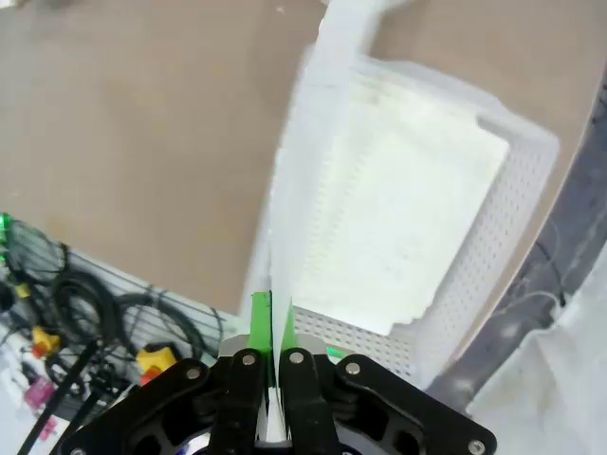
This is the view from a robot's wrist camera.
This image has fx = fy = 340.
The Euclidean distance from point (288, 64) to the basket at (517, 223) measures 24.8 cm.
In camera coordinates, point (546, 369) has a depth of 110.2 cm.
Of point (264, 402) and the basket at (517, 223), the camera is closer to point (264, 402).
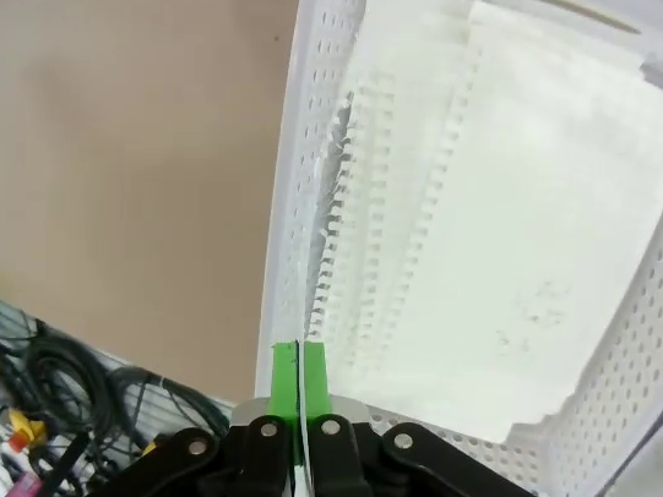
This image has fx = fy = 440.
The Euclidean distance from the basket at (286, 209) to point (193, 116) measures 11.7 cm.
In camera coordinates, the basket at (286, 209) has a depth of 18.4 cm.
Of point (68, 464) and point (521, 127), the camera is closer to point (521, 127).
